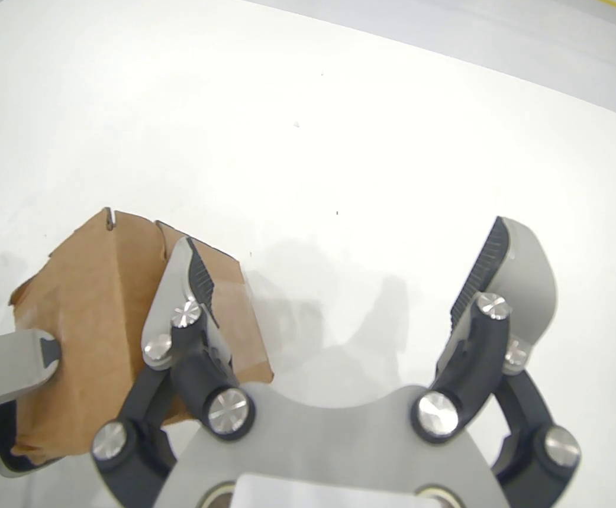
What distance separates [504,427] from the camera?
18.8 centimetres

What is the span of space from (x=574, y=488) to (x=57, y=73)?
0.60m

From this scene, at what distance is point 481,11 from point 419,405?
7.390ft

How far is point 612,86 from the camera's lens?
1236 mm

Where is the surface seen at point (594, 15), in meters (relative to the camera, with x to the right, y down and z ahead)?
(1.895, -1.558, 1.440)

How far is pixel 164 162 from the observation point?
255 millimetres

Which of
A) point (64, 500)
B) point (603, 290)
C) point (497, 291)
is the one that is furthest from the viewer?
point (603, 290)

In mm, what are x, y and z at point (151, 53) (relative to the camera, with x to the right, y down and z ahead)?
(-184, -233, 308)

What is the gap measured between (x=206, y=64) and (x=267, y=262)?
249 millimetres

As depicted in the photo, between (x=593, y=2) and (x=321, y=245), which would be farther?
(x=593, y=2)

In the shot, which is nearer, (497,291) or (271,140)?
(497,291)

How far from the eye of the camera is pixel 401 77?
300 millimetres

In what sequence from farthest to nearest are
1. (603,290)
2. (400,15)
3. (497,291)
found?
(400,15) → (603,290) → (497,291)

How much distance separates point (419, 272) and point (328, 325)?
8.3 cm

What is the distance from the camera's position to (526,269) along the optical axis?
7.2cm

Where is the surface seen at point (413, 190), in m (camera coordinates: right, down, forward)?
(0.098, -0.058, 0.248)

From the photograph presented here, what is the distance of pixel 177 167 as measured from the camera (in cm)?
25.4

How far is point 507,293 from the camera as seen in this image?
7.3cm

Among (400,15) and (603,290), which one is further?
(400,15)

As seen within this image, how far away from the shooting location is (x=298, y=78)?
29.6 cm

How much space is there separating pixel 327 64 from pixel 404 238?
228 millimetres

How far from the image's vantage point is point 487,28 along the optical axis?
137.1 centimetres

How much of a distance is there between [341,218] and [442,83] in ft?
0.72
